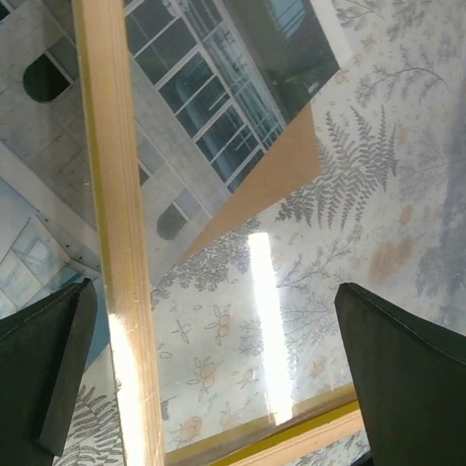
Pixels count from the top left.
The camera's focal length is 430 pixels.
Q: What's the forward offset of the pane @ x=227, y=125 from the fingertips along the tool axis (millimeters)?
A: 129mm
